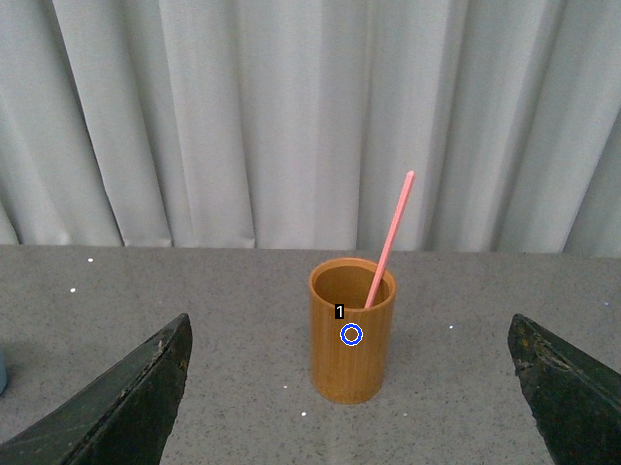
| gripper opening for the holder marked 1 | 7.6 centimetres. |
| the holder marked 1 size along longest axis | 14.8 centimetres. |
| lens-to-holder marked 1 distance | 34.7 centimetres. |
